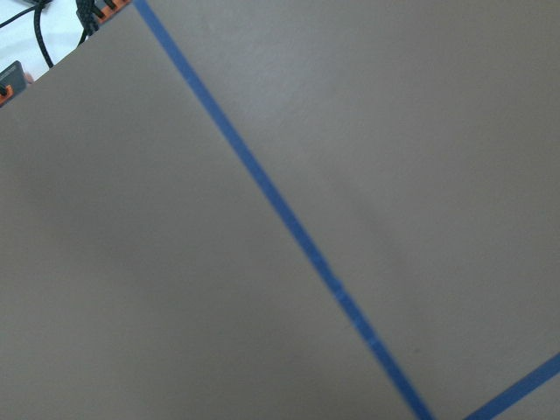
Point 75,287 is 0.000 m above the table.
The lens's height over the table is 0.299 m.
